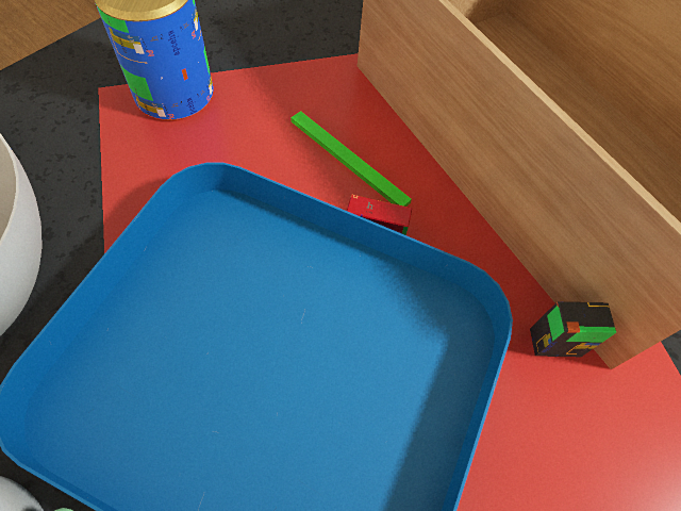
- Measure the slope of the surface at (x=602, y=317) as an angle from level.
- 0°
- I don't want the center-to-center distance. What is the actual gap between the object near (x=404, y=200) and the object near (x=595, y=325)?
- 14.0 cm
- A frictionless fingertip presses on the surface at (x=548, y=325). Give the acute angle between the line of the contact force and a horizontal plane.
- 0°
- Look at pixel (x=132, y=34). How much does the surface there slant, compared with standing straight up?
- 0°
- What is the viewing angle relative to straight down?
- 30°
